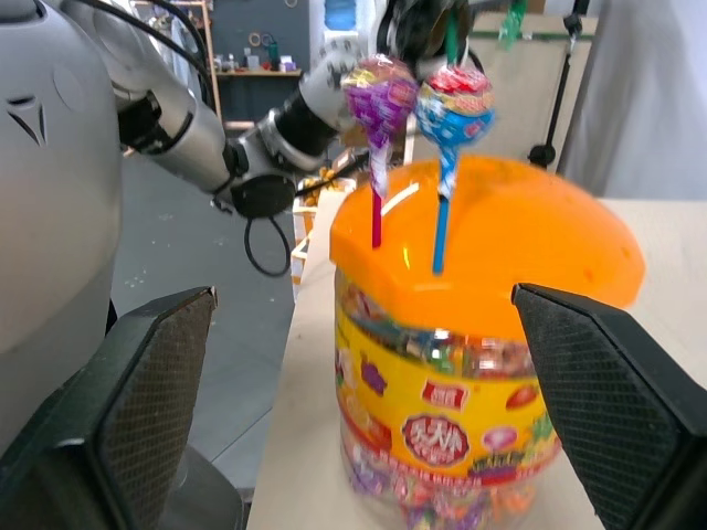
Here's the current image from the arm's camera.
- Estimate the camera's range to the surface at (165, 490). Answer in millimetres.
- The camera is 73 millimetres from the surface at (165, 490).
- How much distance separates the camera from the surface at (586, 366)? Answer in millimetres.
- 75 millimetres from the camera.
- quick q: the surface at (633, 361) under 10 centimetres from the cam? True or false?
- true
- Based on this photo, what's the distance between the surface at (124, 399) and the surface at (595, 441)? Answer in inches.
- I get 2.9 inches.
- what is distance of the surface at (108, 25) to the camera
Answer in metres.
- Somewhere near 0.263 metres.
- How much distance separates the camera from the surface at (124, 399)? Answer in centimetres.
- Somewhere near 6.2 centimetres.
